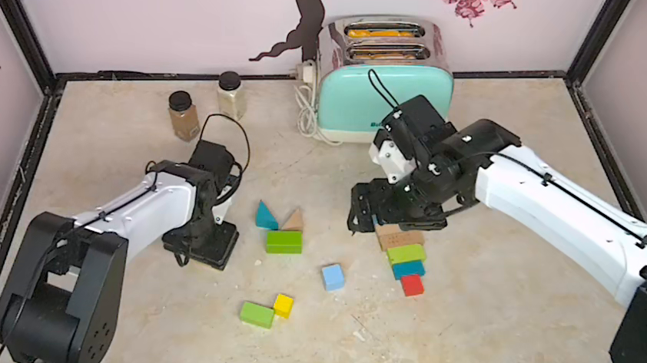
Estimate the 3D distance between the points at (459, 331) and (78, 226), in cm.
63.3
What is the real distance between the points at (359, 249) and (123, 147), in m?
0.514
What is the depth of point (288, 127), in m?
1.150
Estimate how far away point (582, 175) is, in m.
1.079
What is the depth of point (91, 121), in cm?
118.2
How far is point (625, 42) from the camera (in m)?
1.150
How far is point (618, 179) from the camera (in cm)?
112.3
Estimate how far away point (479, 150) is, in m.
0.590
